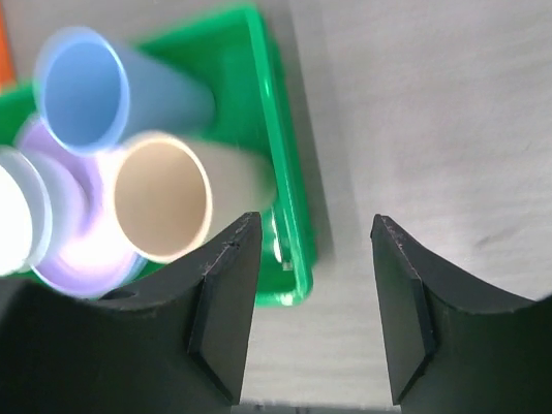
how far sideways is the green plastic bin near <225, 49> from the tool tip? left: 0.094 m
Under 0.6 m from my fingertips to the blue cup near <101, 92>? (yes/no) yes
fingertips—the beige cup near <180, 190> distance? 0.206 m
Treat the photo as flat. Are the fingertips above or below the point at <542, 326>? above
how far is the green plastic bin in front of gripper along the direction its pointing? 0.267 m
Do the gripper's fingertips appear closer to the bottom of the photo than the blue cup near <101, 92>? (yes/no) yes
